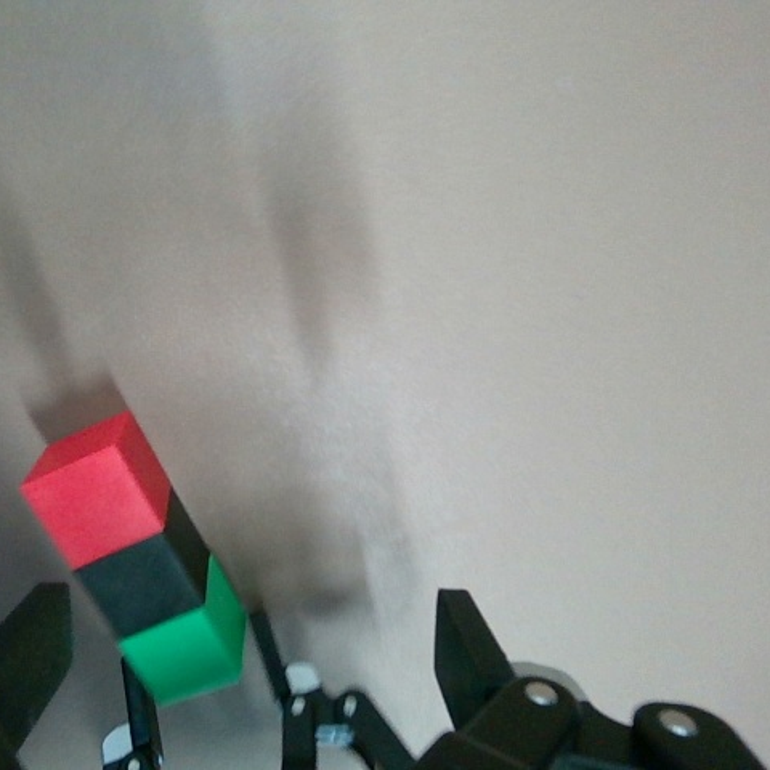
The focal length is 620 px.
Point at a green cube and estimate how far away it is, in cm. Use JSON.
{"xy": [186, 656], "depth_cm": 18.8}
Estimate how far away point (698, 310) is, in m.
0.218
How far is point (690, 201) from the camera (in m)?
0.205
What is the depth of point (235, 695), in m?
0.246
